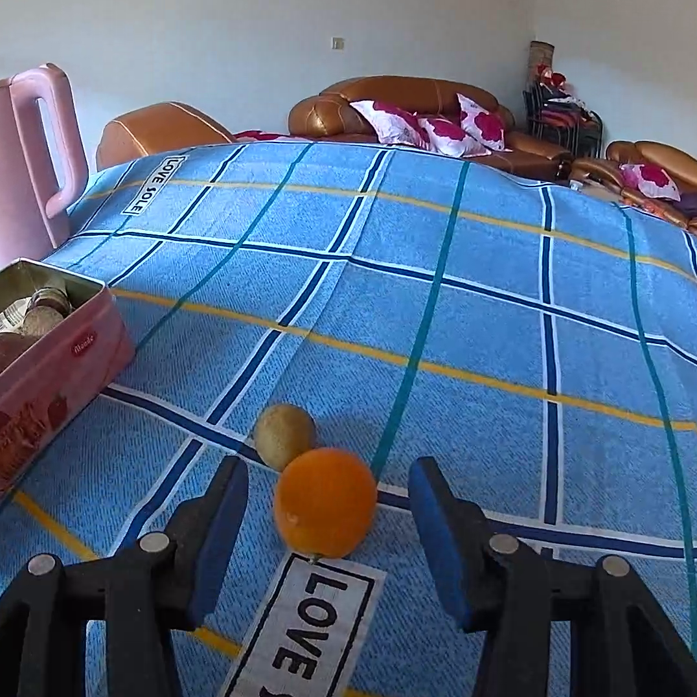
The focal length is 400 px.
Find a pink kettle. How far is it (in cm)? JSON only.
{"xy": [9, 201], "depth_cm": 28.9}
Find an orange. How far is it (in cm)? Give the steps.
Pixel: (326, 493)
Edge pixels: (275, 494), (375, 509)
Apparent span = sqrt((375 - 275)^2 + (509 - 494)^2) = 101 px
Actual span ≈ 3.4 cm
Depth = focal length * actual span / apparent span = 400 * 3.4 / 101 = 13.5 cm
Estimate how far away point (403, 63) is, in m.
2.335
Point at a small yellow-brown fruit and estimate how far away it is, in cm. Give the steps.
Pixel: (286, 432)
Edge pixels: (257, 452), (308, 414)
Apparent span = sqrt((308 - 257)^2 + (452 - 414)^2) = 64 px
Actual span ≈ 2.6 cm
Depth = focal length * actual span / apparent span = 400 * 2.6 / 64 = 16.2 cm
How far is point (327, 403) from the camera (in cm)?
18.9
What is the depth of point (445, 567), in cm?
7.8
